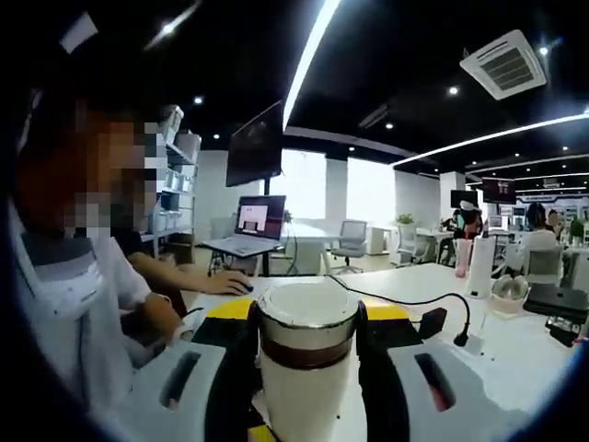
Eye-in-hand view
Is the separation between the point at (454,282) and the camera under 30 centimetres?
no

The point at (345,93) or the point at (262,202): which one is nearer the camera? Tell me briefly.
The point at (262,202) is the nearer one.

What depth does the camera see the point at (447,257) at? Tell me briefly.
294 centimetres.

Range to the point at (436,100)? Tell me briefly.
Estimated at 214 centimetres.

